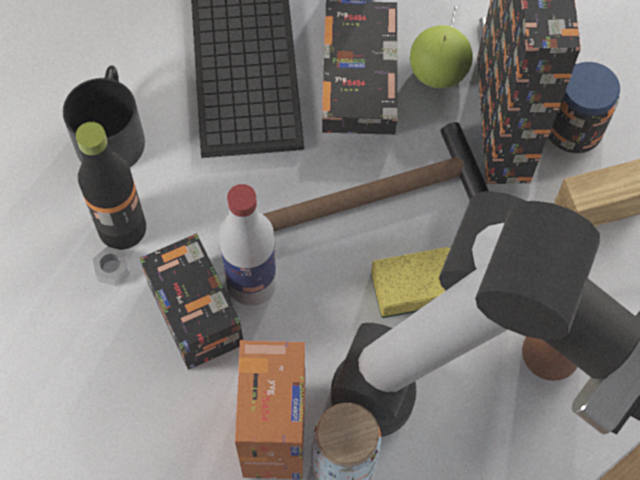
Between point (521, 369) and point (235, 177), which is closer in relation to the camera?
point (521, 369)

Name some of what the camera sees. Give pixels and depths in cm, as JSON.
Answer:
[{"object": "sponge", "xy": [407, 281], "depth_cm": 137.7}, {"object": "box", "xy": [523, 81], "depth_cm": 125.2}]

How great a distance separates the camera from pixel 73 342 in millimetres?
1381

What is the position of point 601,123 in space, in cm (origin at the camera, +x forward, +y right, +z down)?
(142.1, 34.0, -14.1)

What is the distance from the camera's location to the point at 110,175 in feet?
4.213

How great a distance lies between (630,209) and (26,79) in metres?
0.783

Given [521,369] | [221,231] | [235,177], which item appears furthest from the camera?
[235,177]

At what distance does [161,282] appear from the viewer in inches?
52.35

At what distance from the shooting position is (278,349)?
1.211 m

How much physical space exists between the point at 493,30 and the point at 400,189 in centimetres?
22.1

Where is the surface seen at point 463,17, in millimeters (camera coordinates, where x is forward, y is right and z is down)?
(1574, 192, -297)

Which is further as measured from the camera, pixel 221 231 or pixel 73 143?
pixel 73 143

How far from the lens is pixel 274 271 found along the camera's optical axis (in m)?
1.362

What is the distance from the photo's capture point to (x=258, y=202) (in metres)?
1.458

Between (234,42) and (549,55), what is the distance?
48.4 centimetres

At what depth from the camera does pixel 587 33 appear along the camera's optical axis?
156.5 centimetres

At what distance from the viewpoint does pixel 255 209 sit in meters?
1.216

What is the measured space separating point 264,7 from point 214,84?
13.4 centimetres
